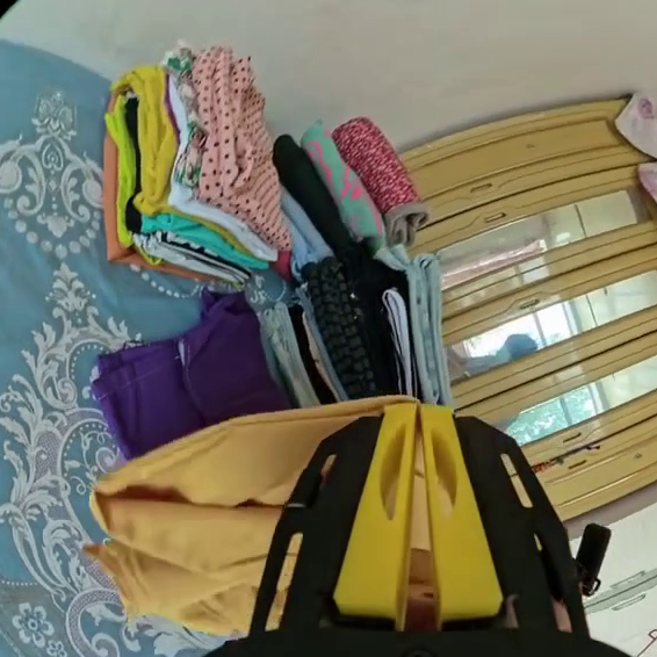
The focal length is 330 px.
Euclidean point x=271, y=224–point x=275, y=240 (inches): 2.8
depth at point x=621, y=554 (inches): 44.6
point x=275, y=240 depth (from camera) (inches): 30.2
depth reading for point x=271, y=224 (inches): 27.5
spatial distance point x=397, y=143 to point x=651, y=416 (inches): 82.4
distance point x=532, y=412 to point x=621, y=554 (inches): 48.8
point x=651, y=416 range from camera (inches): 46.5
